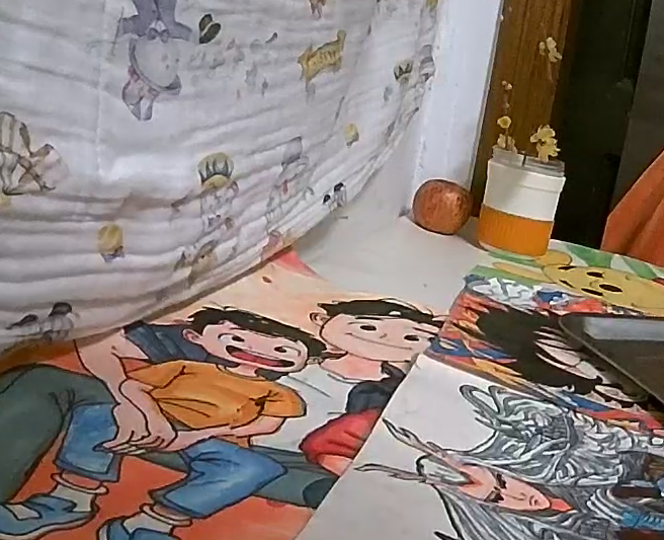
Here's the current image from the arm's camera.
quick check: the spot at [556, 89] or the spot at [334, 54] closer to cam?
the spot at [334, 54]
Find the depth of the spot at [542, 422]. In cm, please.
34.9 centimetres
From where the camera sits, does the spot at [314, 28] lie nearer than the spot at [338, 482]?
no
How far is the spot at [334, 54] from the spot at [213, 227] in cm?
16.9 centimetres
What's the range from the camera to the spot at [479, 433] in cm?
32.3 centimetres
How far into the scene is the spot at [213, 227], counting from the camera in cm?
38.1 centimetres
